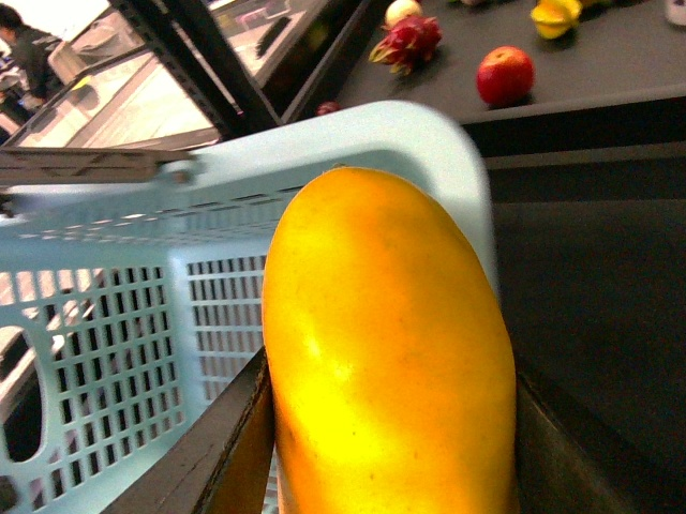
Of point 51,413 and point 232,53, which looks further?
point 232,53

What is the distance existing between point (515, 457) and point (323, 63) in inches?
43.44

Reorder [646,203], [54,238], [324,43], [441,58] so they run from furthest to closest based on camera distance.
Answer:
[324,43] > [441,58] > [646,203] > [54,238]

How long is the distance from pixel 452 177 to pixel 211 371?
14.63 inches

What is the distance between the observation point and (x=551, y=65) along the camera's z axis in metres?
0.73

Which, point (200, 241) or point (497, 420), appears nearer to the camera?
point (497, 420)

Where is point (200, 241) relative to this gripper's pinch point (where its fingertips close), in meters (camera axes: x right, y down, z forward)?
(-0.142, -0.042, 0.301)

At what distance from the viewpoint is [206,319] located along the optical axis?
1.457ft

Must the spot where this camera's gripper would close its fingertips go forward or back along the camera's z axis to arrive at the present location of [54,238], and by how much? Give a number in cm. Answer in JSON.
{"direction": "forward", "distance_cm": 21.3}

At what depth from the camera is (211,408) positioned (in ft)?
0.24

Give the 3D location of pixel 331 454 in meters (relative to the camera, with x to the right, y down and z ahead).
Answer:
(-0.002, 0.033, 0.072)

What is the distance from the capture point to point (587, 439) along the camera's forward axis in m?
0.07

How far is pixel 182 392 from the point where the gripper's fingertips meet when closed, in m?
0.40

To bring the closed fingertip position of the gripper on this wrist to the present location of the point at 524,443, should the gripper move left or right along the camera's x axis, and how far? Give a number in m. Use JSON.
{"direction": "right", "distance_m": 0.025}

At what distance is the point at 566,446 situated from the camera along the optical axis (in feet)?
0.22

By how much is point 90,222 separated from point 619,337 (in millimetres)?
494

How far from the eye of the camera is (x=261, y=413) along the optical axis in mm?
73

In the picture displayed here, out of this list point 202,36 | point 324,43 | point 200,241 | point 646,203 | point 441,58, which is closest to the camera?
point 200,241

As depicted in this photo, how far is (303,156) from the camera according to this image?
17.8 cm

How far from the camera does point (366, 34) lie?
1.13 metres

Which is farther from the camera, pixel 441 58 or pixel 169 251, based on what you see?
pixel 441 58

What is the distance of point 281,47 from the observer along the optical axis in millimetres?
1035

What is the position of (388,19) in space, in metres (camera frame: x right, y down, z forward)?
(0.110, -0.595, 1.039)

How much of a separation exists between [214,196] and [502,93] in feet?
2.10

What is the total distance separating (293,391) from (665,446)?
44.3cm

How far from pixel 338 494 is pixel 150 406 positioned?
0.41 metres

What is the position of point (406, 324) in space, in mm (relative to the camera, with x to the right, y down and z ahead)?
(10, 10, 71)
